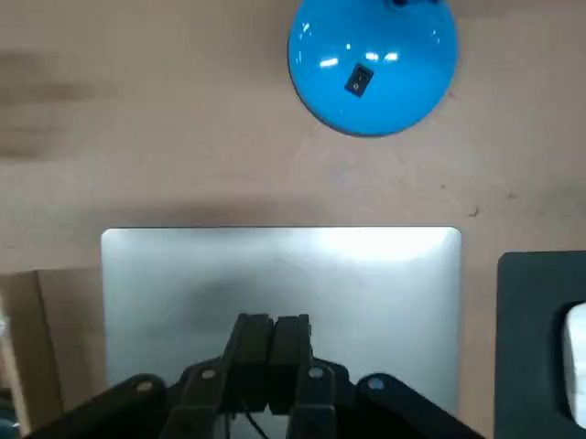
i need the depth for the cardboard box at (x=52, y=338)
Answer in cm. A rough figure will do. 31 cm
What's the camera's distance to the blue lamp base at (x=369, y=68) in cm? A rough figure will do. 29 cm
